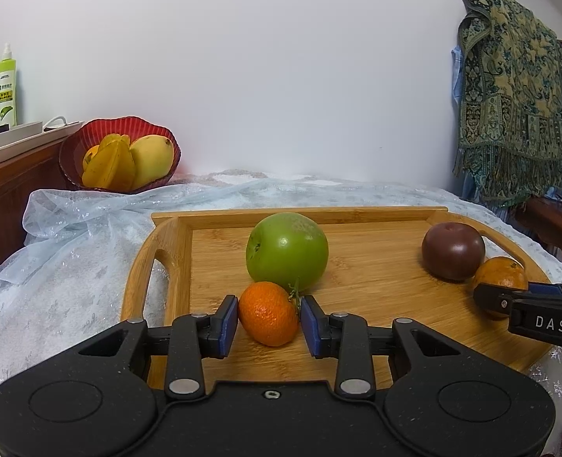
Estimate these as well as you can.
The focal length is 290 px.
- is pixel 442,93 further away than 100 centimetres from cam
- No
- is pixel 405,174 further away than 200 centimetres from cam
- No
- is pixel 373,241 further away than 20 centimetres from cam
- Yes
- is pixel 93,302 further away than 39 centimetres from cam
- No
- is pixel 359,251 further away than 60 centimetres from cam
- No
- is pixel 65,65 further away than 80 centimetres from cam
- No
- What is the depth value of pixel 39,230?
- 27.0 centimetres
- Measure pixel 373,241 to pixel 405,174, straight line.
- 50.4 centimetres
